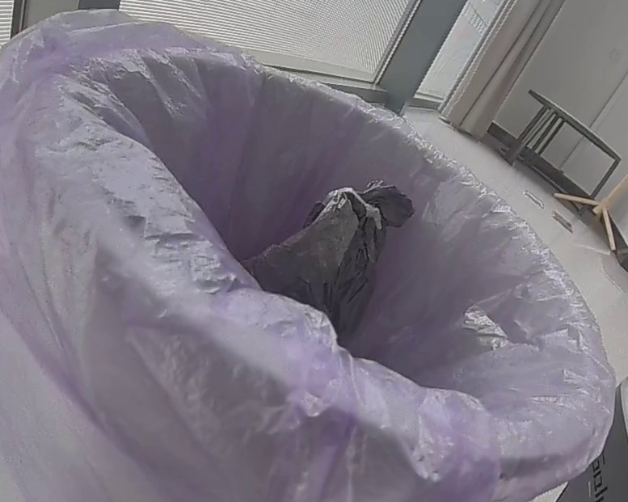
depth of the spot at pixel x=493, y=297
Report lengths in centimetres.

19.8 cm

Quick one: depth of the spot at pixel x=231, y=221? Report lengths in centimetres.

22.9 cm

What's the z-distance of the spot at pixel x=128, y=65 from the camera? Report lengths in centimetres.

14.5 cm

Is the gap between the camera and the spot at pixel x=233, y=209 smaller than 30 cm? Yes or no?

yes

